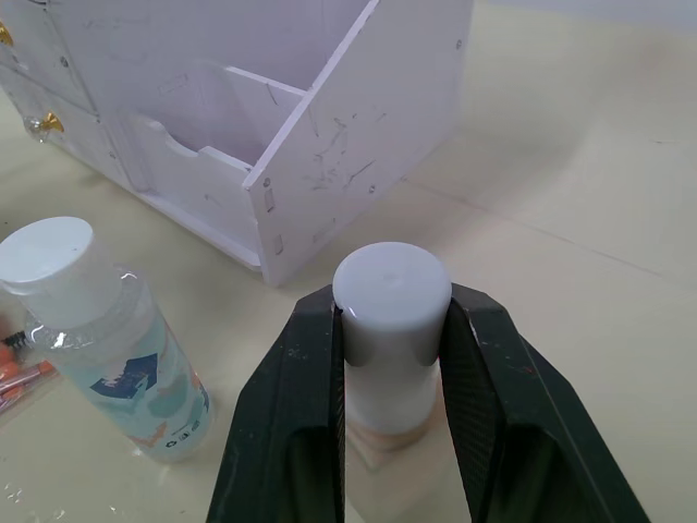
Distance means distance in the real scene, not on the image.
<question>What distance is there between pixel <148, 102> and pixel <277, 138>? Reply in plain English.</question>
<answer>I'd say 4.3 inches.</answer>
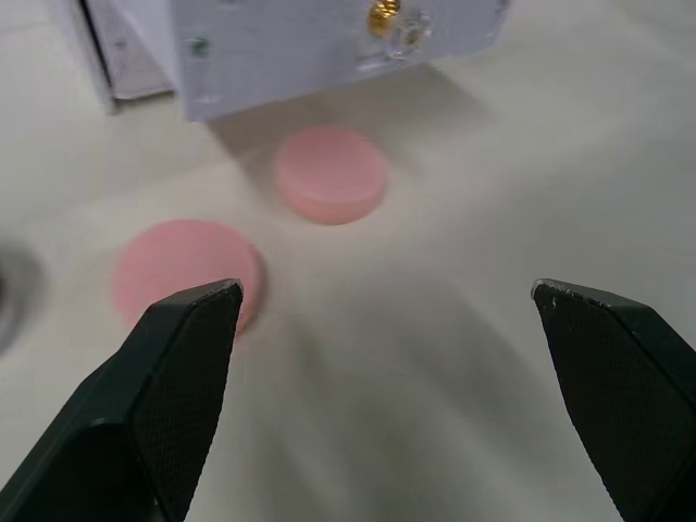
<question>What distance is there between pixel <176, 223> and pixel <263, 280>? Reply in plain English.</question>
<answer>I'd say 1.7 inches.</answer>
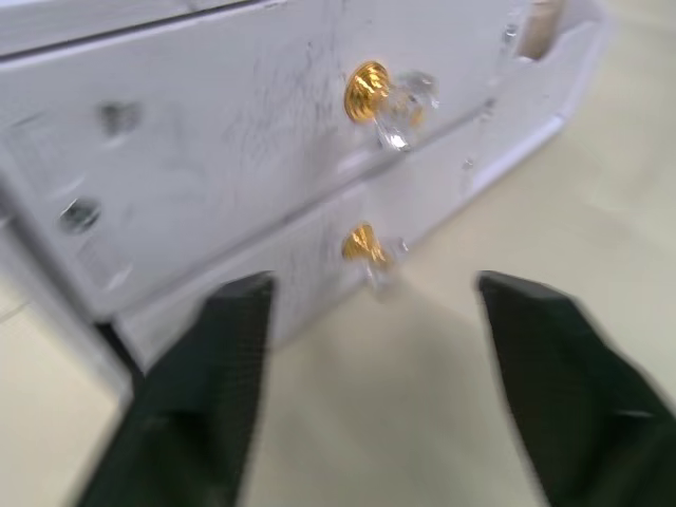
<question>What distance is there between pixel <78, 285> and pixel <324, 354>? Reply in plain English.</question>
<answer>I'd say 3.5 inches.</answer>
